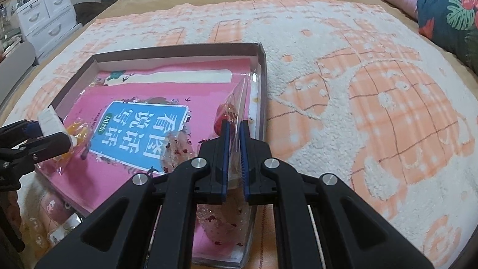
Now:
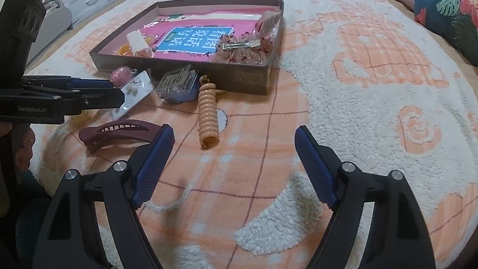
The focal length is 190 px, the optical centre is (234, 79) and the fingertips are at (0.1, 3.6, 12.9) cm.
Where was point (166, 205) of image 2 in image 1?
out of view
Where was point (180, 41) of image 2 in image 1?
[115, 137]
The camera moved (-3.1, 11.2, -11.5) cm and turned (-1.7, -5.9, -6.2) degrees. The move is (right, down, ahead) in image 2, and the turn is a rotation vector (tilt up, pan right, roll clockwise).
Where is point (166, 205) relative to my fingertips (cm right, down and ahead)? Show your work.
Match in image 1: out of view, so can't triangulate
Depth ≈ 11.3 cm
Right of the camera ≈ -5.1 cm
Down from the camera ≈ 9.5 cm
From the fingertips = (right, down, depth) − fingertips = (-5.1, 9.5, 11.3) − (0.1, 3.6, 12.9) = (-5.2, 5.9, -1.6) cm
If I closed now, would that point be between the fingertips? no
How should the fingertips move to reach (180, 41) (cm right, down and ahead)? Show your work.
Match in image 1: (115, 137)
Lens distortion: too large to triangulate
Depth ≈ 31.0 cm
Right of the camera ≈ -9.2 cm
Down from the camera ≈ -6.5 cm
From the fingertips = (right, down, depth) − fingertips = (-9.2, -6.5, 31.0) − (0.1, 3.6, 12.9) = (-9.3, -10.1, 18.1) cm
If I closed now, would that point be between the fingertips? no
